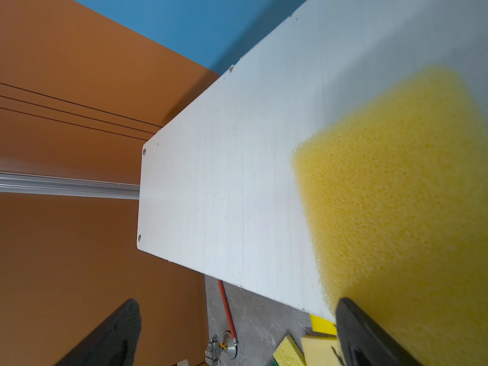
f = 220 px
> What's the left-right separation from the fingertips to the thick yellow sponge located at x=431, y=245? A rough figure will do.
3 inches right
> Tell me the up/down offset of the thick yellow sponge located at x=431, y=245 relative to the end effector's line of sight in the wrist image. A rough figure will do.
1 inch up
